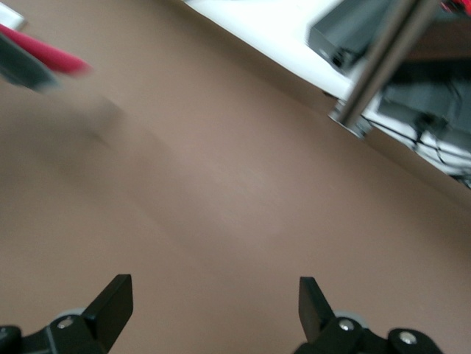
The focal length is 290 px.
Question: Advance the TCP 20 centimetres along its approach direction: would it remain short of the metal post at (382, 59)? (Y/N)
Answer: Y

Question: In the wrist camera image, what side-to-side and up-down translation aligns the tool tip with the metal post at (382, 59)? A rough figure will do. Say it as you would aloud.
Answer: Right twenty-two centimetres and up twenty centimetres

